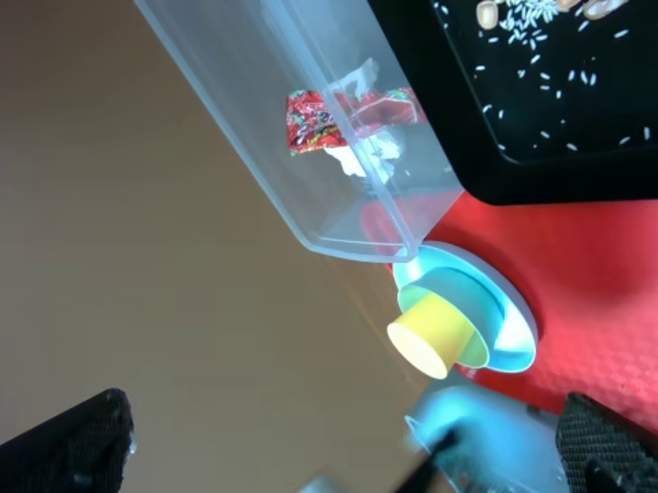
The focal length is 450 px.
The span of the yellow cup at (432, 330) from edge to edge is 2.7 in.
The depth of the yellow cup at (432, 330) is 17.1 in.
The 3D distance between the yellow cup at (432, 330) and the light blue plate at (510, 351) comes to 4.1 in.
